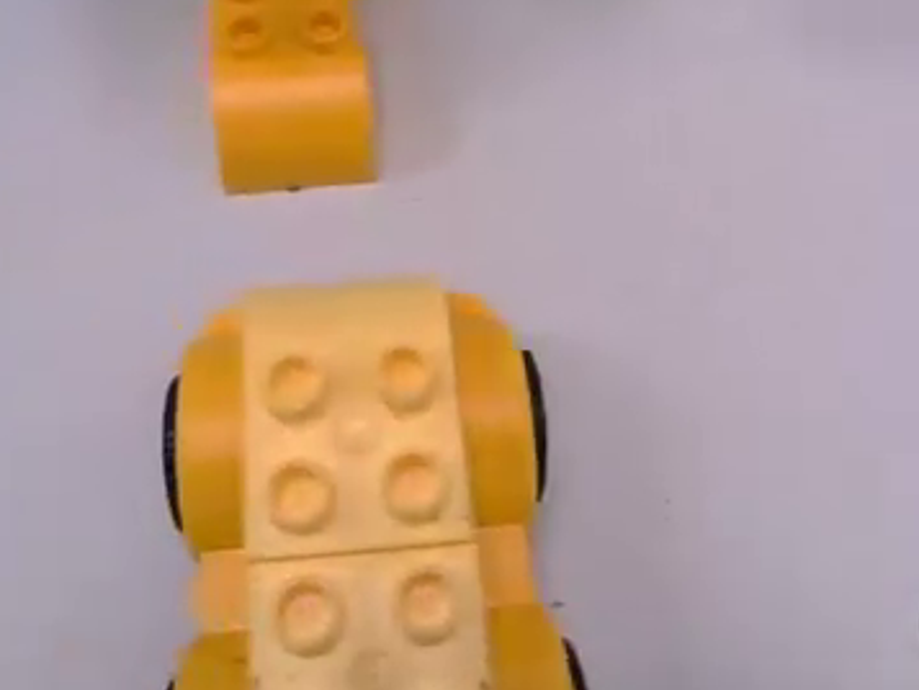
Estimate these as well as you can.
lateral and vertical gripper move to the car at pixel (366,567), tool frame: 1.0 cm left / 2.9 cm down
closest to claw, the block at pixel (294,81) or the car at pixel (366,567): the car
